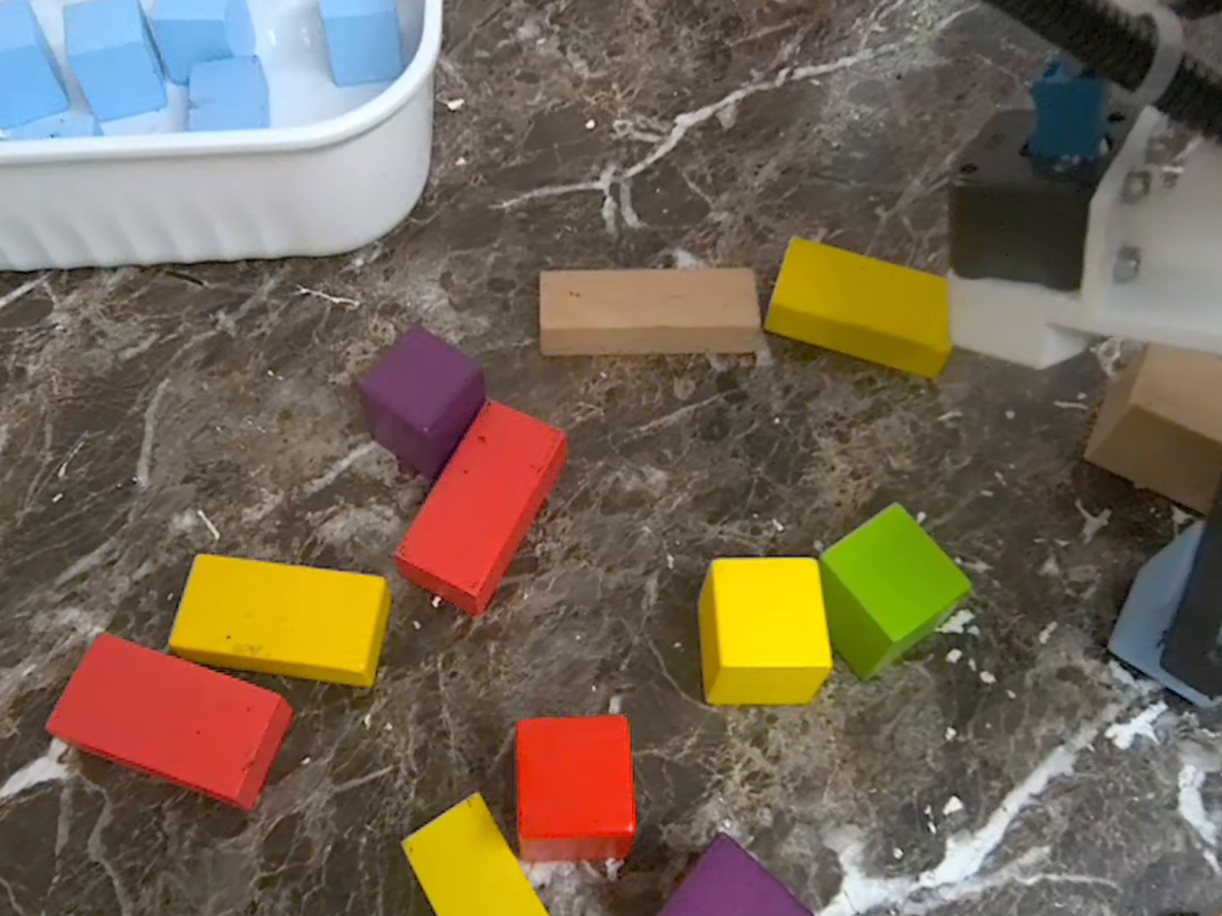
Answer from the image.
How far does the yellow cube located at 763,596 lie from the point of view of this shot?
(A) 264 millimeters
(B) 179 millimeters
A
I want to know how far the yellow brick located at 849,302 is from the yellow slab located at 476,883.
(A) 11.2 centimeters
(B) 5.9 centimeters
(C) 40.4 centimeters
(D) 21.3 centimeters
D
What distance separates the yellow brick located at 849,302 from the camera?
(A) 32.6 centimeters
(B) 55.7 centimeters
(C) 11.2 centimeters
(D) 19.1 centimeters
A
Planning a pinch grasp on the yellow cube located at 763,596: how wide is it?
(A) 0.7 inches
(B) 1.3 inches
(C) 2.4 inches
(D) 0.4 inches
B
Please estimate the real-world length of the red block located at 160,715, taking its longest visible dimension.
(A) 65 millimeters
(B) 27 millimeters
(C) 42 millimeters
A
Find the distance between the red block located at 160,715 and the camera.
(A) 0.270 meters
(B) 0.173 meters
A
